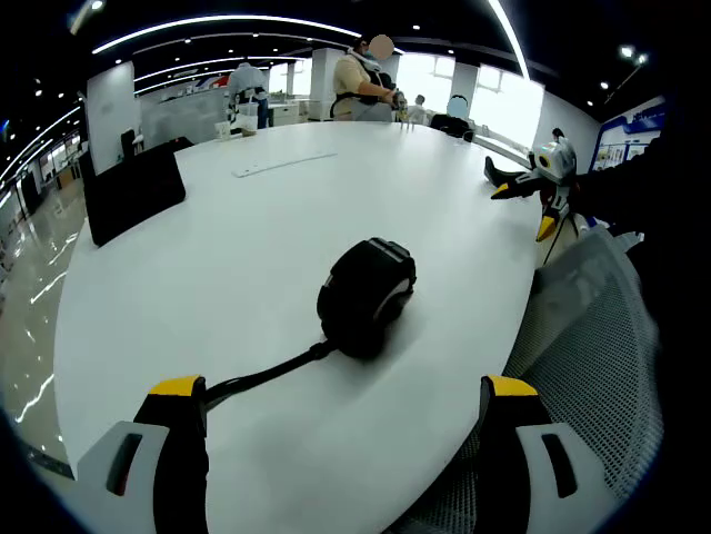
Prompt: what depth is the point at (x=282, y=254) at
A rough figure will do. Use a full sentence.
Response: In camera coordinates, the point at (x=282, y=254) has a depth of 29cm.

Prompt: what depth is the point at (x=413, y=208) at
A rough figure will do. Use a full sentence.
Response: In camera coordinates, the point at (x=413, y=208) has a depth of 42cm.

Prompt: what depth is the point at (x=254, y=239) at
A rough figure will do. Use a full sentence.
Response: In camera coordinates, the point at (x=254, y=239) has a depth of 31cm.

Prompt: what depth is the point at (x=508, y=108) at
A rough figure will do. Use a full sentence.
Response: In camera coordinates, the point at (x=508, y=108) has a depth of 284cm.

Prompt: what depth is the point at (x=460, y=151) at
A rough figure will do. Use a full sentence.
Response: In camera coordinates, the point at (x=460, y=151) has a depth of 102cm.

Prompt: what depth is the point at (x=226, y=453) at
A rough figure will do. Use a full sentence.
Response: In camera coordinates, the point at (x=226, y=453) has a depth of 12cm.

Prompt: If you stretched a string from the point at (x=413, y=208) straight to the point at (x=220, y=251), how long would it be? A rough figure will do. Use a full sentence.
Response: The distance of the point at (x=413, y=208) from the point at (x=220, y=251) is about 34cm.

